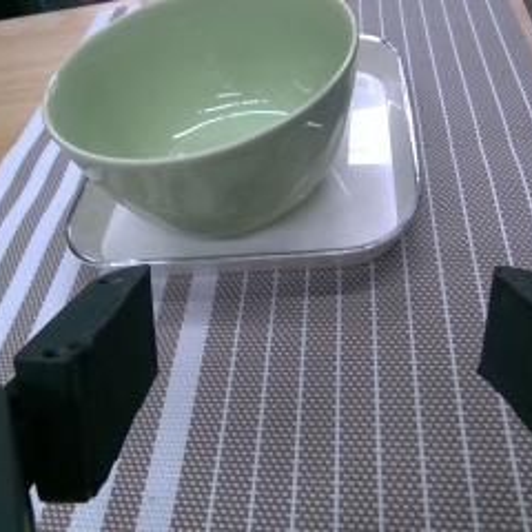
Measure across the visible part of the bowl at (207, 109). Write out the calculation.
Actual size ≈ 10.8 cm
Opposite edges: (47, 119), (342, 119)
Size in pixels = 342 - 47 = 295 px
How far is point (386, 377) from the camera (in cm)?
16.2
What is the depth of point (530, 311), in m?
0.081
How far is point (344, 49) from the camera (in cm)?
18.7
